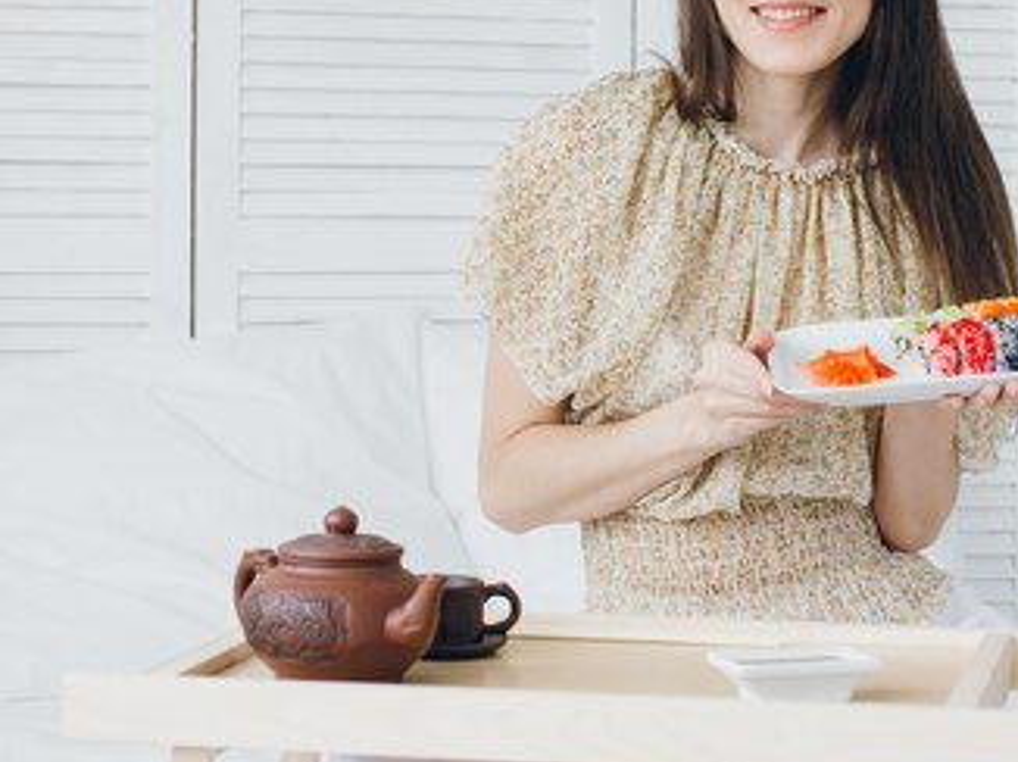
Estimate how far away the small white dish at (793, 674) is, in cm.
143.3
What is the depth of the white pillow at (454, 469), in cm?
270.1
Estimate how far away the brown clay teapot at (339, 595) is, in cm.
144.6
